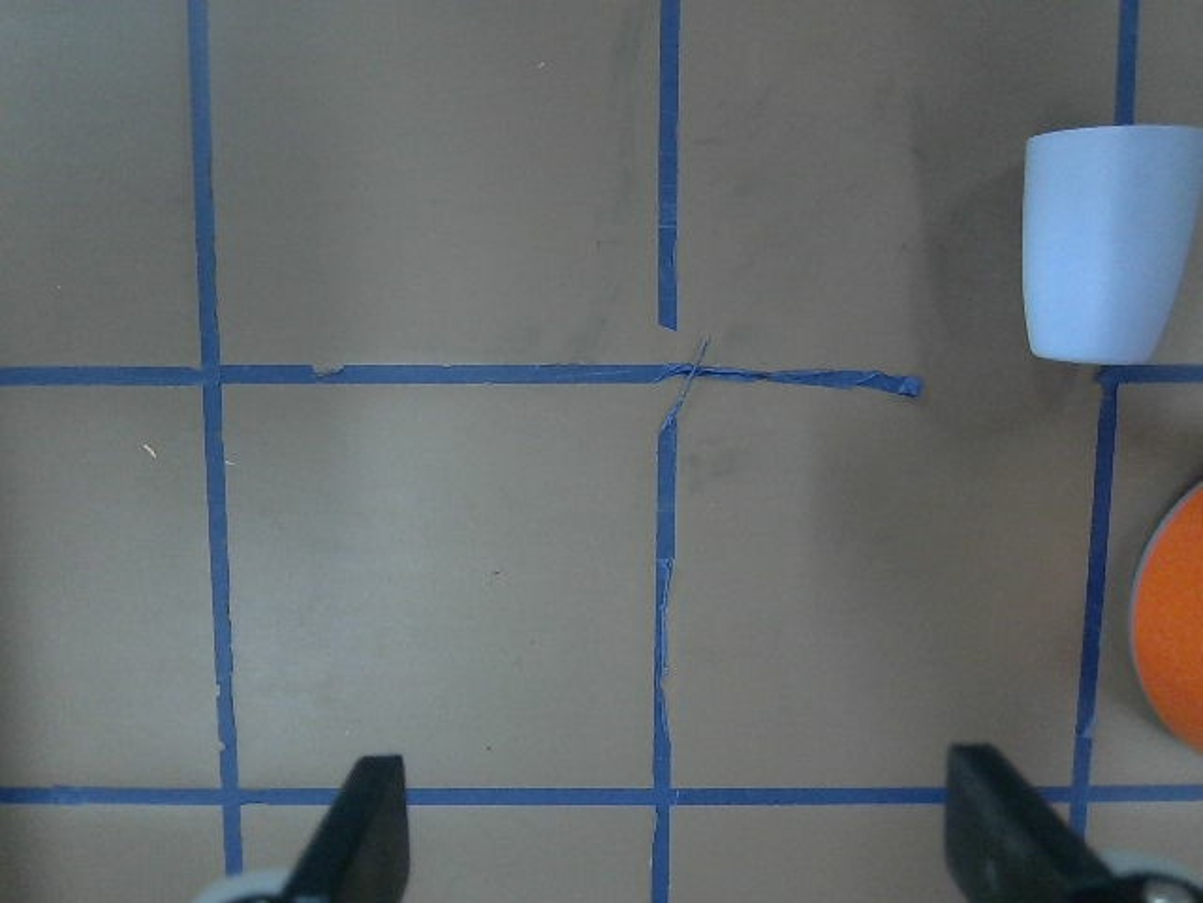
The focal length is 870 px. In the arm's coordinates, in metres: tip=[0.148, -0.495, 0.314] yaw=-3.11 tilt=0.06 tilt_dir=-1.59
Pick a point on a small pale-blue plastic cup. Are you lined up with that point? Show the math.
Small pale-blue plastic cup: pixel (1113, 192)
Going straight down, the gripper lands at: (628, 528)
Gap right in the image ≈ 0.220 m
Gap up in the image ≈ 0.158 m
Image right, in the arm's axes = (cos(yaw), sin(yaw)) = (cos(-3.11), sin(-3.11)) = (-1.000, -0.032)
Image up, in the arm's axes = (-sin(yaw), cos(yaw)) = (0.032, -1.000)
Move = gap right * image right + gap up * image up = 0.220 * (-1.000, -0.032) + 0.158 * (0.032, -1.000) = (-0.215, -0.165) m
Goal = tip + move = (0.148, -0.495) + (-0.215, -0.165) = (-0.067, -0.660) m
Distance to move = sqrt((-0.215)^2 + (-0.165)^2) = 0.271 m
Lined up (within 0.02 m)? 0.271 >= 0.02, so no
